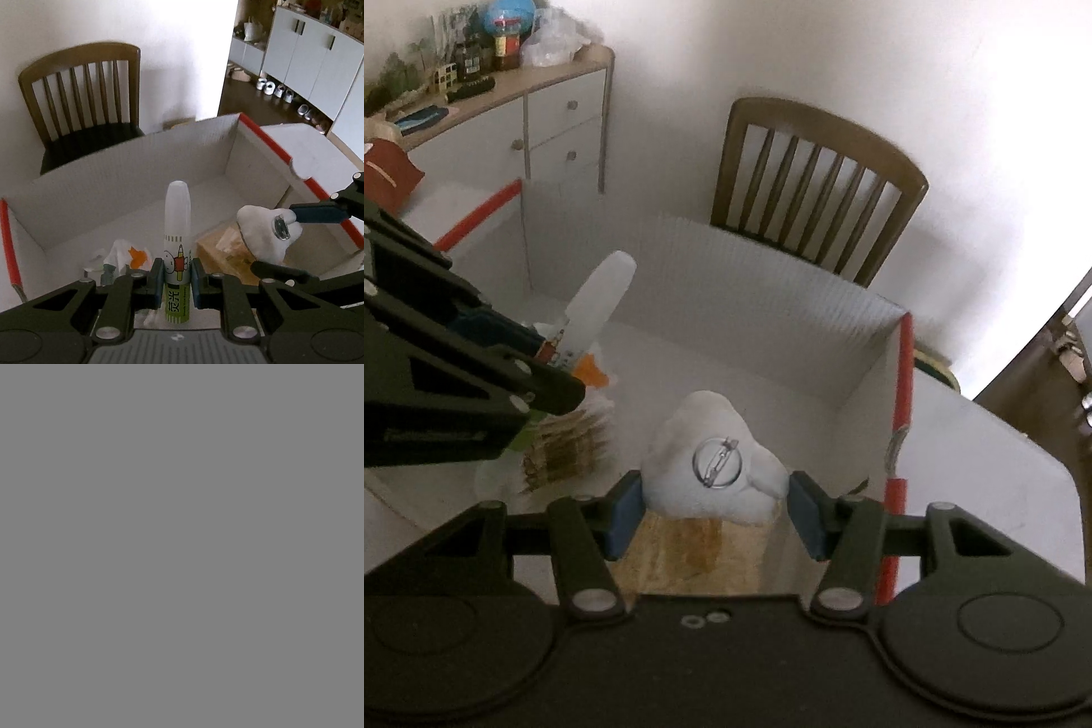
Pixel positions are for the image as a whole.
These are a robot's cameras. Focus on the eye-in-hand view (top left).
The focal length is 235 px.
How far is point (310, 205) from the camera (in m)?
0.166
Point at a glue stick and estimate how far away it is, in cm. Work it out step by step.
Position in the image: (177, 249)
Endpoints: (177, 180), (177, 323)
Apparent size = 323 - 180 = 143 px
True size ≈ 8.6 cm
Depth = focal length · true size / apparent size = 235 · 8.6 / 143 = 14.1 cm
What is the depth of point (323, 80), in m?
1.523
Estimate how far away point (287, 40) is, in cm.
161.1
